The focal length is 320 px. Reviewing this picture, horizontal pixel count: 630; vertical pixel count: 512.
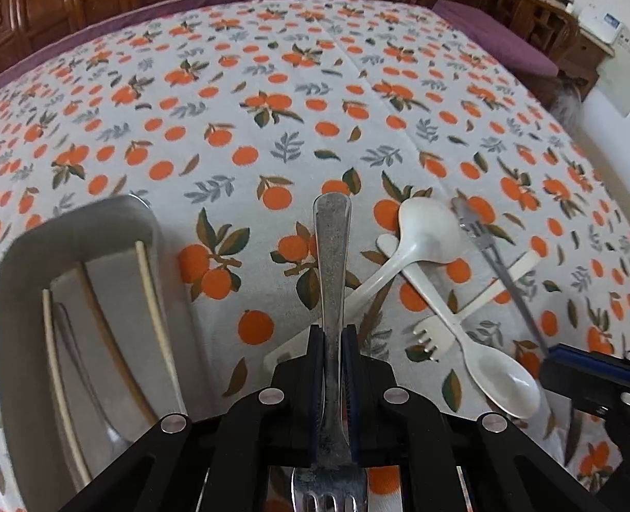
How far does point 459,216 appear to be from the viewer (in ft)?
0.753

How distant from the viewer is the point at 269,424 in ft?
0.238

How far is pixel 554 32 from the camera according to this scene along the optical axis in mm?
716

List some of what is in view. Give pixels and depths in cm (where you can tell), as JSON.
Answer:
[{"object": "white fork", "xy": [442, 333], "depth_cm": 18.3}, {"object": "tray", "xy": [20, 266]}, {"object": "metal fork", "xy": [333, 276]}]

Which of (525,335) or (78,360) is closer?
(78,360)

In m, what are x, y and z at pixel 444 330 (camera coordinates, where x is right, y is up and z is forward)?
(0.081, -0.047, 0.184)

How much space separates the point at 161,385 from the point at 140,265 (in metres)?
0.077

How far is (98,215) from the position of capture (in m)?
0.154

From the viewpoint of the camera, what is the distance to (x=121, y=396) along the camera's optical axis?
0.148m

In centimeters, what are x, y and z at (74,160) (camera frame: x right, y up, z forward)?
(-23.2, 9.0, 22.9)

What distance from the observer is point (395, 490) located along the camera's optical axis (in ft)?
0.454

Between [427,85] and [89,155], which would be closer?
[89,155]

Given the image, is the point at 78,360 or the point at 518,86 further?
the point at 518,86

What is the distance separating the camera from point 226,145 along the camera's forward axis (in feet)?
0.800

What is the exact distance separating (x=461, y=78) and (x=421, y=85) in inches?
3.35

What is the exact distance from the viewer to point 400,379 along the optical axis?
17.0 cm

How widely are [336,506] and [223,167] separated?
0.228 m

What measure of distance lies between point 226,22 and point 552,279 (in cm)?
53.2
